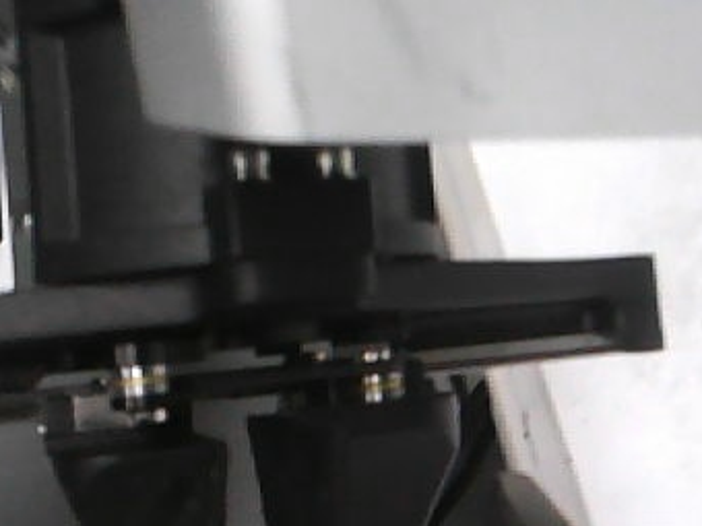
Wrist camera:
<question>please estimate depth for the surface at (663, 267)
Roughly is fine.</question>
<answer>33 cm</answer>
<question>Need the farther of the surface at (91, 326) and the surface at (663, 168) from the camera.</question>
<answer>the surface at (663, 168)</answer>
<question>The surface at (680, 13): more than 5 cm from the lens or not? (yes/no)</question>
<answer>yes</answer>
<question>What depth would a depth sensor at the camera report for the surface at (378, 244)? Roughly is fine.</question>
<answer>14 cm</answer>
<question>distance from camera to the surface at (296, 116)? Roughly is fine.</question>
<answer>8 cm</answer>
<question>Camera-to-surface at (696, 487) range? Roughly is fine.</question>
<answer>30 cm</answer>
